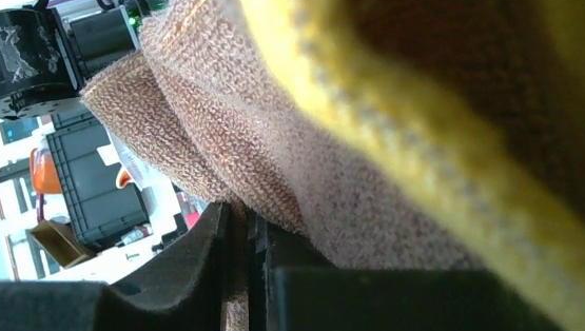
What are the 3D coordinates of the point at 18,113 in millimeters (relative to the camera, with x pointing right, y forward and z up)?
(-220, 354, 42)

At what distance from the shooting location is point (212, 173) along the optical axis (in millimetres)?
127

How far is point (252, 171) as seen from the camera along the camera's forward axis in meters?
0.12

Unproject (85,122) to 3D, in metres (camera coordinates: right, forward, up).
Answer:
(-1.166, 2.509, 0.241)

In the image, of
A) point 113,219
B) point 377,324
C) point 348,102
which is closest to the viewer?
point 377,324

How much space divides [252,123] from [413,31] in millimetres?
52

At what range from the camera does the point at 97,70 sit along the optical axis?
1.240 feet

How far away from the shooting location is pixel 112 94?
0.12 m

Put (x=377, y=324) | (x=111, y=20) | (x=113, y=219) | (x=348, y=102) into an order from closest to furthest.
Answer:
(x=377, y=324) < (x=348, y=102) < (x=111, y=20) < (x=113, y=219)

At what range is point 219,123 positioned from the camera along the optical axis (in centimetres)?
11.4

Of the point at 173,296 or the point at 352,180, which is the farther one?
the point at 352,180

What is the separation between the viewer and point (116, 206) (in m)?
2.44

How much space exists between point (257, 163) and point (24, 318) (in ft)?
0.28

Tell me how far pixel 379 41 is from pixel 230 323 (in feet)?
0.28

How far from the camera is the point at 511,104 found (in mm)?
64

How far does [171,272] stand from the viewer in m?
0.08

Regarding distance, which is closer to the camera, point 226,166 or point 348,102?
point 348,102

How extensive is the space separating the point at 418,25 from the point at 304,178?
1.84 inches

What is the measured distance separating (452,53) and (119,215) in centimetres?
257.3

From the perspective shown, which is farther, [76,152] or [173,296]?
[76,152]

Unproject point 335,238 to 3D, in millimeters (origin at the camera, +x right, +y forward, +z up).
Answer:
(9, 98, -15)

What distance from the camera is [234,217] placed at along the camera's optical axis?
12.4cm

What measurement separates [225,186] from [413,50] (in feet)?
0.25
